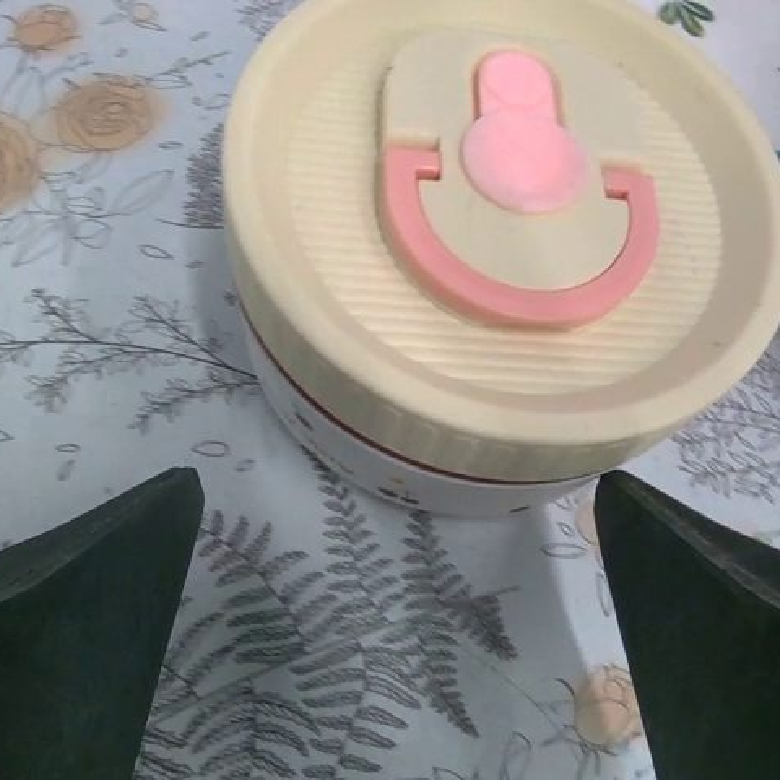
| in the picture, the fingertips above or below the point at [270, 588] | above |
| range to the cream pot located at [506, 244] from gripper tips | 5.5 cm |
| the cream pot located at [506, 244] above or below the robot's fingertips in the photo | above |
